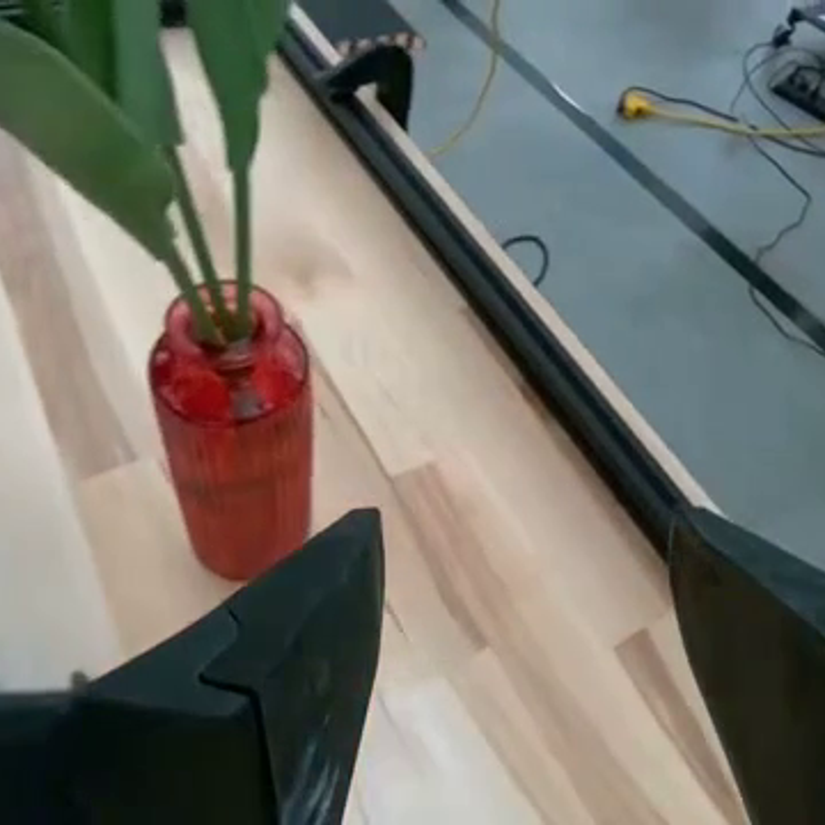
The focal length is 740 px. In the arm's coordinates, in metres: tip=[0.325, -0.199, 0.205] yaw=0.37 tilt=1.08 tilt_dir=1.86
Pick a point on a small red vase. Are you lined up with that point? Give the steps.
Small red vase: pixel (232, 436)
Where the gripper would land if it went straight down: below the image
Offset right in the image ≈ -0.067 m
Offset up in the image ≈ 0.090 m
Image right, in the arm's axes = (cos(yaw), sin(yaw)) = (cos(0.37), sin(0.37)) = (0.932, 0.362)
Image up, in the arm's axes = (-sin(yaw), cos(yaw)) = (-0.362, 0.932)
Move = offset right × image right + offset up × image up = -0.067 × (0.932, 0.362) + 0.090 × (-0.362, 0.932) = (-0.095, 0.060) m
Target = tip + move = (0.325, -0.199) + (-0.095, 0.060) = (0.230, -0.139) m
Length of the move = √((-0.095)² + 0.060²) = 0.112 m
Lined up (within 0.02 m)? 0.112 ≥ 0.02, so no
